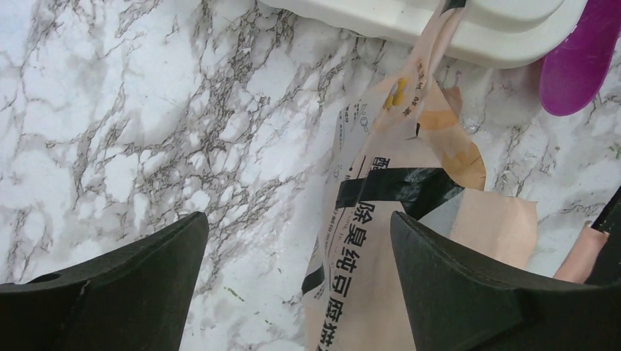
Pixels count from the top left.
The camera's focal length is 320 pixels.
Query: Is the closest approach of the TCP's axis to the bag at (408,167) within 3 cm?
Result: no
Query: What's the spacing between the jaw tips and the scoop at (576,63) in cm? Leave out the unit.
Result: 29.1
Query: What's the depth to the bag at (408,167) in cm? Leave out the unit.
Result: 16.4
